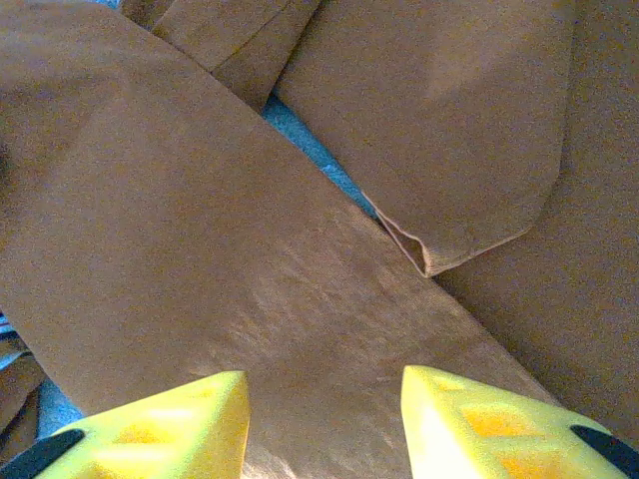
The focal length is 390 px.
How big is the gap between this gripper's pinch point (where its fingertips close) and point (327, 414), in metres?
0.13

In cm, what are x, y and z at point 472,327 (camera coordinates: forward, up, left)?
(18.4, -4.2, -7.2)

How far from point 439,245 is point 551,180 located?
0.192ft

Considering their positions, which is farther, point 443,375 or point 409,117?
point 409,117

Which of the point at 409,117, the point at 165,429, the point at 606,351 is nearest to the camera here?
the point at 165,429

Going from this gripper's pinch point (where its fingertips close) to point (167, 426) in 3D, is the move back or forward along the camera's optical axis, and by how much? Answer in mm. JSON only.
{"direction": "back", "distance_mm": 21}

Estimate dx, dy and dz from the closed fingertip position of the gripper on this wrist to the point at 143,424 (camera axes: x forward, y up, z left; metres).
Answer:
(-0.023, 0.002, 0.034)

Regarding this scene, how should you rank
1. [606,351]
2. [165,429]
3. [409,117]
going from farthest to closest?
[409,117]
[606,351]
[165,429]

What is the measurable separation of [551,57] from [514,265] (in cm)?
9.9

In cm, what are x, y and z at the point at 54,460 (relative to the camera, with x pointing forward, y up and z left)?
(5.7, -3.3, 3.9)

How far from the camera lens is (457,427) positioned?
0.209 ft

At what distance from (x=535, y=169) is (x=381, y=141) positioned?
0.246 ft

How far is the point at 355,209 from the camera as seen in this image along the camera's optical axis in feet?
0.69

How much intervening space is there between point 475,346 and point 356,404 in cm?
6.7

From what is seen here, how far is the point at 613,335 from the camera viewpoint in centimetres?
16.4

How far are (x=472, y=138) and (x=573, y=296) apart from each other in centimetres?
8.6

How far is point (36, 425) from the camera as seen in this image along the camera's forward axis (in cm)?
27.1

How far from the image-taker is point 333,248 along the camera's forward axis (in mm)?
212

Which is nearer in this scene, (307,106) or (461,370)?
(461,370)

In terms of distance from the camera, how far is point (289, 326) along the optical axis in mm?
218

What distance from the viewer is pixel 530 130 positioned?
0.18 m

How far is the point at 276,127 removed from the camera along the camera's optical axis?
0.23 metres

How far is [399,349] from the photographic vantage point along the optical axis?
196mm

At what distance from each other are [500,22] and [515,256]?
0.12 metres

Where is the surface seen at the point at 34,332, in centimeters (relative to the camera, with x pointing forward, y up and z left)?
(21.8, -5.2, 16.2)

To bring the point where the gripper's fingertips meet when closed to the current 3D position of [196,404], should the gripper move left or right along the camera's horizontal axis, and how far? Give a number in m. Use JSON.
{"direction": "left", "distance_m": 0.025}
